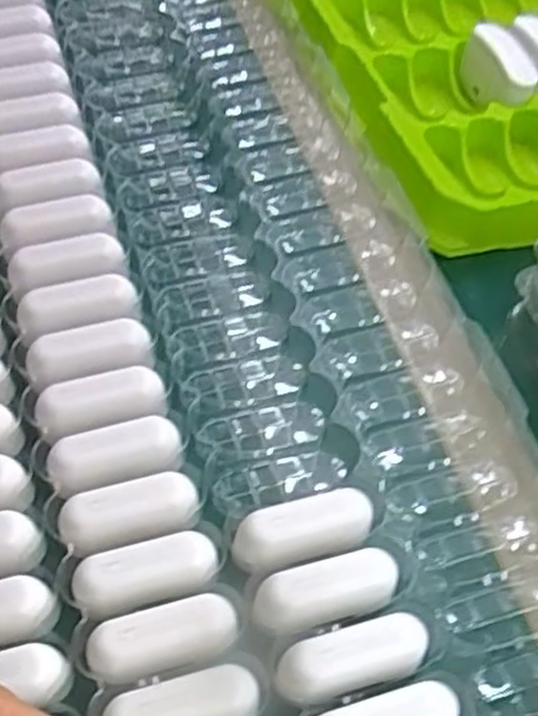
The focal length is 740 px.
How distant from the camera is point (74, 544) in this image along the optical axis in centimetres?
31.4

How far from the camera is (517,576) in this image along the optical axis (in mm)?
338

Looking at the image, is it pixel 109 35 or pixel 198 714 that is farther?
pixel 109 35

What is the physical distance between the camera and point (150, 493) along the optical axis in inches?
12.90

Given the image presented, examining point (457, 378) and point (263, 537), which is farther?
point (457, 378)

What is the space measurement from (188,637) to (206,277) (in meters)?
0.22

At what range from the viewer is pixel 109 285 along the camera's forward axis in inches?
15.79

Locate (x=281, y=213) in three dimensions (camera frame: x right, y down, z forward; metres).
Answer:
(0.006, -0.084, 0.473)

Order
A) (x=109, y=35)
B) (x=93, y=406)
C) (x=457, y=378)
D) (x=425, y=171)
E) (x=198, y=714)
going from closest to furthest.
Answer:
(x=198, y=714) → (x=93, y=406) → (x=457, y=378) → (x=425, y=171) → (x=109, y=35)

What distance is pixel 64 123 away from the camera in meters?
0.48

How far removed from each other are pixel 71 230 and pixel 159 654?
243 millimetres

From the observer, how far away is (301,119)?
0.52 metres

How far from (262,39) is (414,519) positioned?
1.233ft

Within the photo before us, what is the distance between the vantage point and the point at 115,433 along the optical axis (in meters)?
0.35

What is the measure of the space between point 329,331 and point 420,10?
311mm

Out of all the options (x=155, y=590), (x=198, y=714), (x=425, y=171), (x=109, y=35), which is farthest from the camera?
(x=109, y=35)

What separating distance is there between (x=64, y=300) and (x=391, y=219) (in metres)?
0.19

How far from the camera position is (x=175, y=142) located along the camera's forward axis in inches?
20.21

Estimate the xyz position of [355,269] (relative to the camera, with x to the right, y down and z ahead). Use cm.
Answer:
(4.8, -4.7, 44.0)

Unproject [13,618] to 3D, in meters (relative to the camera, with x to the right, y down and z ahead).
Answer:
(-0.106, 0.108, 0.289)

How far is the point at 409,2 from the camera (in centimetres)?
60.8

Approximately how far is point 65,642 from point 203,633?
60 mm

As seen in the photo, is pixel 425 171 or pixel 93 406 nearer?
pixel 93 406
